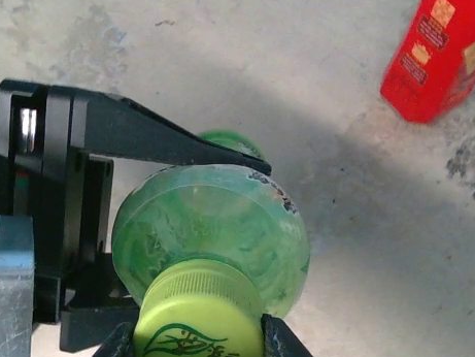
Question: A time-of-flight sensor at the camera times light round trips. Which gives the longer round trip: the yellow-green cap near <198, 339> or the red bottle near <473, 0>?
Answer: the red bottle

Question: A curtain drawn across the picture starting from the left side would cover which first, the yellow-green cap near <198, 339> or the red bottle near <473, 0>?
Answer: the yellow-green cap

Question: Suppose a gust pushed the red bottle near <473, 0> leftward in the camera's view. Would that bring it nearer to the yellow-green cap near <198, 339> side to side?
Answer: yes

